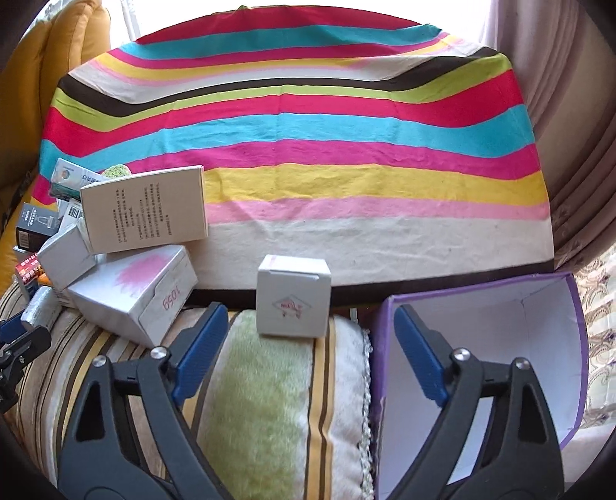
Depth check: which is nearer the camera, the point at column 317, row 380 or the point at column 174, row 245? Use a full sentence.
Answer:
Of the point at column 174, row 245 and the point at column 317, row 380, the one nearer the lens is the point at column 317, row 380.
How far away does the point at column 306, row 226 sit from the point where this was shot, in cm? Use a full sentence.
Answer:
From where the picture was taken, the point at column 306, row 226 is about 19.5 cm away.
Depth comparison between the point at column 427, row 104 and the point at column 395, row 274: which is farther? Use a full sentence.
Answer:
Comparing how far the point at column 427, row 104 and the point at column 395, row 274 are from the camera, the farther is the point at column 427, row 104.
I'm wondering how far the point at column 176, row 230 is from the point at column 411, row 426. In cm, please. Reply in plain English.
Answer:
Straight-line distance, the point at column 411, row 426 to the point at column 176, row 230: 21.6 cm.
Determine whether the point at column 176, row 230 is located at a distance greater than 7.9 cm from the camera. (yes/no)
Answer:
yes
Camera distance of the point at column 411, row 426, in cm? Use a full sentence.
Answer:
The depth of the point at column 411, row 426 is 11.9 cm.
